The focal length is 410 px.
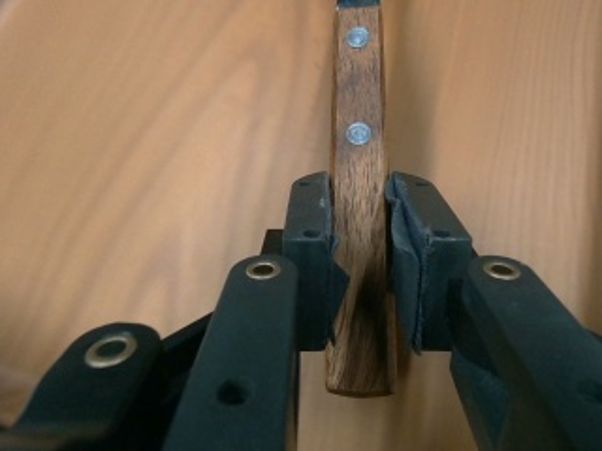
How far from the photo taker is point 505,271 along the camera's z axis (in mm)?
72

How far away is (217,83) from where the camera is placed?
152mm

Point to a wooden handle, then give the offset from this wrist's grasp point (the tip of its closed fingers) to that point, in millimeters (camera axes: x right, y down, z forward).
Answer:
(360,170), offset (1, -9, -6)

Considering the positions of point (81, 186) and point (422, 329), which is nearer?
point (422, 329)

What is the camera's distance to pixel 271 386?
5.2 cm

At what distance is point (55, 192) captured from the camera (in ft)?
0.496

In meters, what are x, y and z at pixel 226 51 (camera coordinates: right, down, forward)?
(-0.028, -0.066, 0.156)

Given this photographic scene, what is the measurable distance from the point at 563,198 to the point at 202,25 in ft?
0.475

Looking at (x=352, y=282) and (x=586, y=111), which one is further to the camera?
(x=586, y=111)

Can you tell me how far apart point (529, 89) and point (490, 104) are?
0.013 m

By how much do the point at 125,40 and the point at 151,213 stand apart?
0.272 ft

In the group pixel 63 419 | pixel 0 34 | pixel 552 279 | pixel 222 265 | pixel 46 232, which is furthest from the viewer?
pixel 0 34

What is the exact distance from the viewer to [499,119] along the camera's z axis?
120 mm

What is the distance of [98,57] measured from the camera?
17.2cm

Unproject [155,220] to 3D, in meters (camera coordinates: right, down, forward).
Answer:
(-0.047, -0.002, 0.136)

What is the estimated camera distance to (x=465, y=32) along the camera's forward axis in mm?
134

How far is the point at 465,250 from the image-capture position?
0.246ft

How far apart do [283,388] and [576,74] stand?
12.9 centimetres
